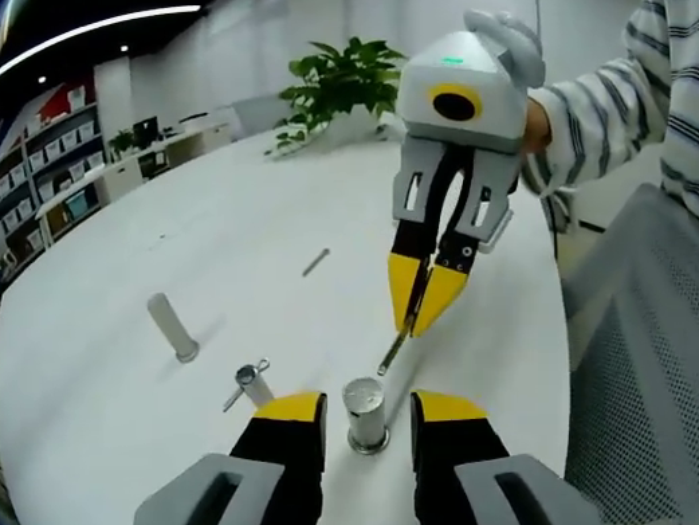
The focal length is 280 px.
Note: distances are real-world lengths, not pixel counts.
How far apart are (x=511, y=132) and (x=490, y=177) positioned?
3.5 centimetres

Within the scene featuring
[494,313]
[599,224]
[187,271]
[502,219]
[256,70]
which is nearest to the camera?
[502,219]

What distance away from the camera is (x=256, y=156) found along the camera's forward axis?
84.1cm

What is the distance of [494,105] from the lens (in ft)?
0.37

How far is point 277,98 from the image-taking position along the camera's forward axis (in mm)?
1407

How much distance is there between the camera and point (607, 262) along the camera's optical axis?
21.0 centimetres

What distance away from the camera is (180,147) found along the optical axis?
288.2 cm

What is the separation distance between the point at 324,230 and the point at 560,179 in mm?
294

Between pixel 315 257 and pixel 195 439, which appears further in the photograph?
pixel 315 257

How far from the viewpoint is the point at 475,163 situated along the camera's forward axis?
0.16 m

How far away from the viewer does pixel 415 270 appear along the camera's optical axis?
16.7 cm

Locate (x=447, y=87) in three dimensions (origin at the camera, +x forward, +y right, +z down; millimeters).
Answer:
(114, 46, -85)

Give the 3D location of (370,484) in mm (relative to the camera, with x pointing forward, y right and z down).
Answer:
(133, 11, 132)

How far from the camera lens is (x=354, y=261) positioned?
1.056 ft

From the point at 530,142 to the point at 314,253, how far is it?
0.26 meters

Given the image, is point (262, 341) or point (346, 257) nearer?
point (262, 341)

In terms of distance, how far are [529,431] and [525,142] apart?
20.1 cm

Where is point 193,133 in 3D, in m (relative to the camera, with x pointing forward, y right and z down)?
(2.573, -1.725, -1.422)

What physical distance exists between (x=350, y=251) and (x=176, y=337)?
215 millimetres

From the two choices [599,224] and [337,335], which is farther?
[599,224]

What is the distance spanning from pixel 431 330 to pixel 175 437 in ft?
0.75

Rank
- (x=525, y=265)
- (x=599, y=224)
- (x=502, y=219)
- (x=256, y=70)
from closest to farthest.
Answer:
(x=502, y=219) < (x=525, y=265) < (x=599, y=224) < (x=256, y=70)

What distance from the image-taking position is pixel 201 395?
7.36 inches
